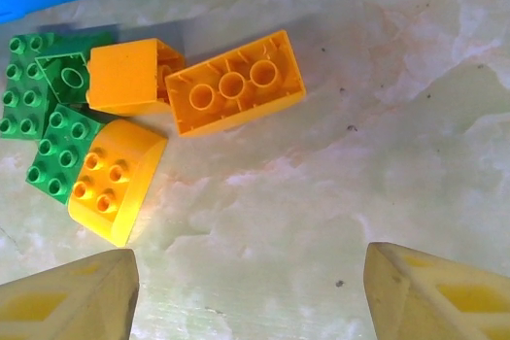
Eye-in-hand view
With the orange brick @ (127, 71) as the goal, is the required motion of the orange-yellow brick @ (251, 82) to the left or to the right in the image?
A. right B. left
B
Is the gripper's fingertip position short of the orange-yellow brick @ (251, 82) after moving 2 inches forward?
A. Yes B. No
A
